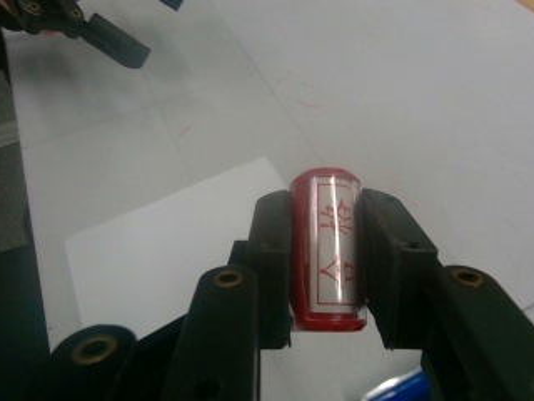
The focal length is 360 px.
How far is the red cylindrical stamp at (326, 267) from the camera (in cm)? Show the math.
True size ≈ 4.0 cm
Edge pixels: (323, 169), (329, 329)
Apparent size = √((329 - 323)² + (329 - 169)²) = 160 px
Depth = focal length × true size / apparent size = 360 × 4.0 / 160 = 9.0 cm
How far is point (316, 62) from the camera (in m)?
0.332
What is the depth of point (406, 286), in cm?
7.3
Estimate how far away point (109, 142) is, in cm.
27.7
